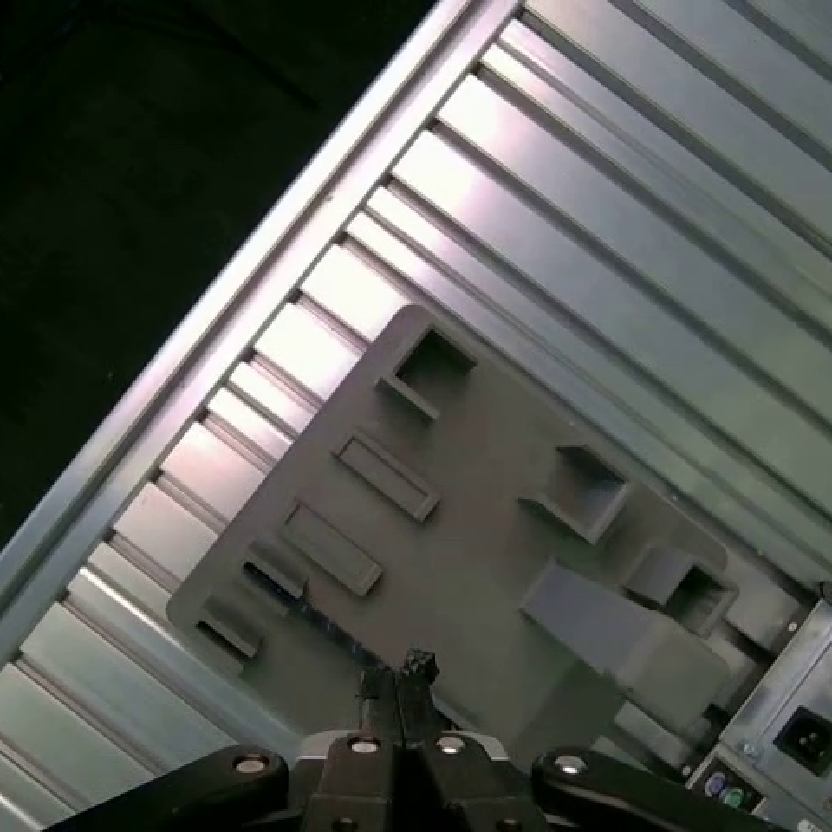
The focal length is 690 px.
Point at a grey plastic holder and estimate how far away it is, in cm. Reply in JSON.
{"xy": [404, 529], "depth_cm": 35.3}
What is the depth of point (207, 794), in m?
0.096
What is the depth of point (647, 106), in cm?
37.1
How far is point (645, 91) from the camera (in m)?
0.371
